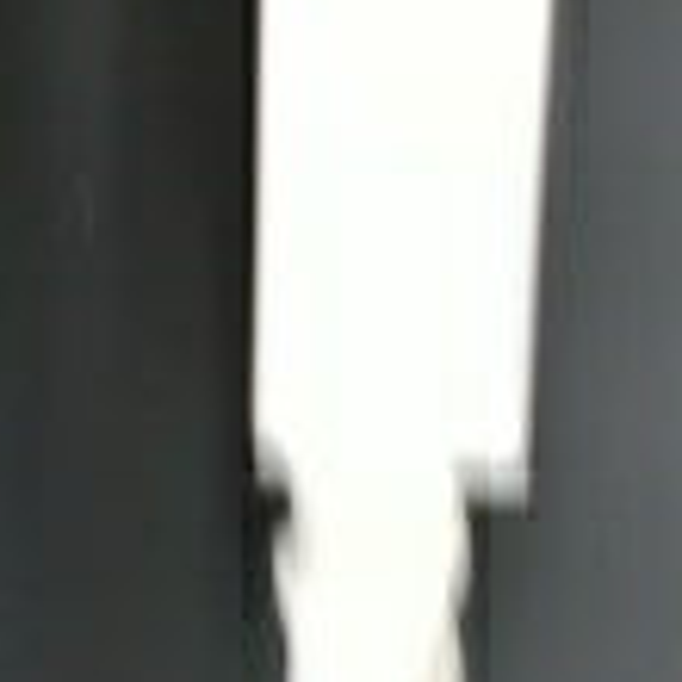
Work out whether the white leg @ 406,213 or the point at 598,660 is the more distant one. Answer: The point at 598,660
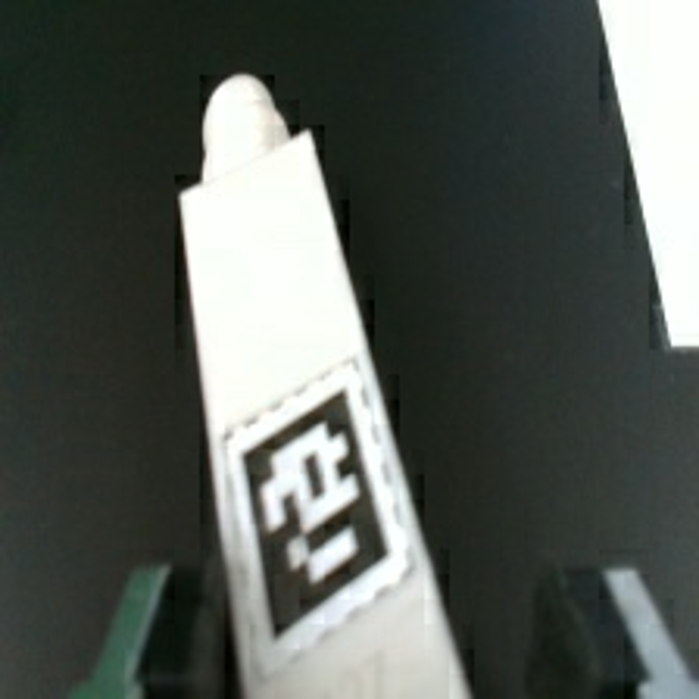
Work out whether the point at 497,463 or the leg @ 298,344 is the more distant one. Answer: The point at 497,463
